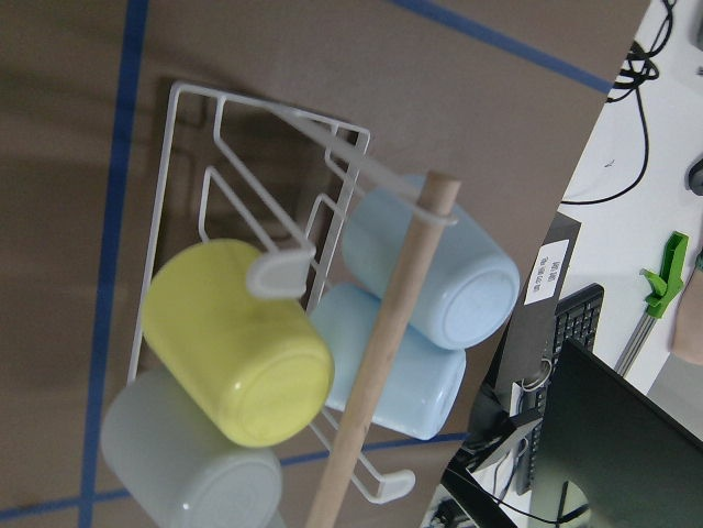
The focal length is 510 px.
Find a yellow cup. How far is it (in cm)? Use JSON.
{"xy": [247, 356], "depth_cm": 20.4}
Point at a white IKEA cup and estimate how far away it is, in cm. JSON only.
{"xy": [193, 479], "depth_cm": 22.6}
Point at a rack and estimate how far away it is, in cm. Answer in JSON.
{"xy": [279, 274], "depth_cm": 19.0}
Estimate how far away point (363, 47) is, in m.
0.335
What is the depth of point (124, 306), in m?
0.338
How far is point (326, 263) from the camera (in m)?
0.390
